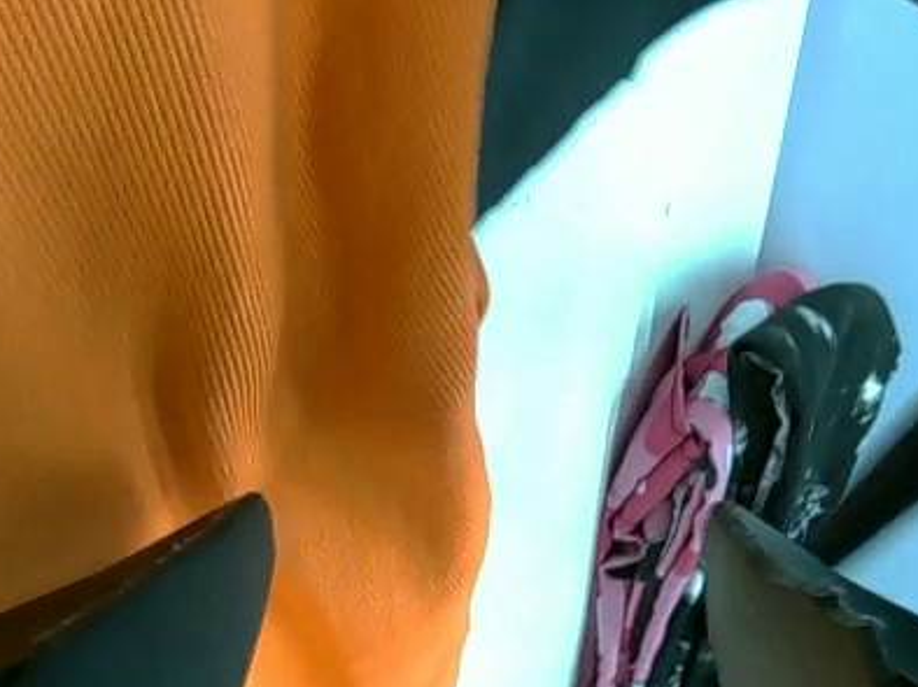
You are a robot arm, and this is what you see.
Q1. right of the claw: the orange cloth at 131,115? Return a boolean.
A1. false

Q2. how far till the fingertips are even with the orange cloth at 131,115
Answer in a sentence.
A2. The remaining forward travel before the fingers are even with the orange cloth at 131,115 is 20 millimetres.

